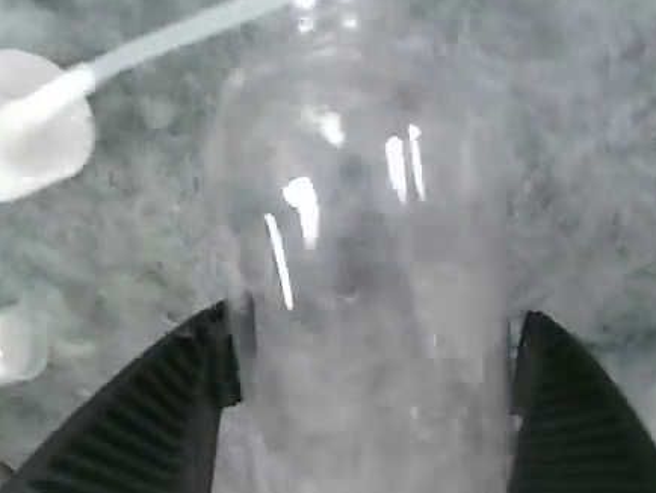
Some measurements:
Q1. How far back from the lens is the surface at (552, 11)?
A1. about 12.2 cm

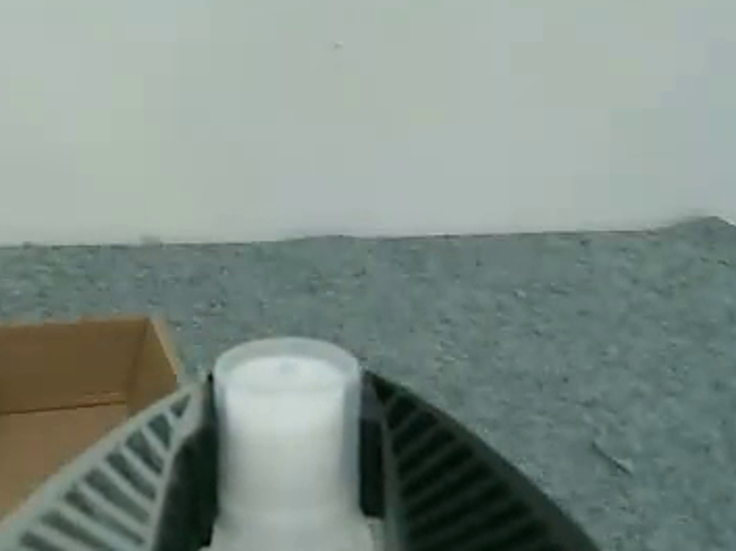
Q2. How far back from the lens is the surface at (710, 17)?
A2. about 69.3 cm

